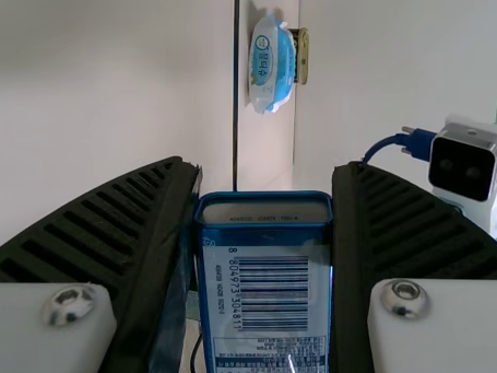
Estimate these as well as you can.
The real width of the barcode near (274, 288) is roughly 1.8 cm.
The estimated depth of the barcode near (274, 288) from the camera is 11.4 cm.
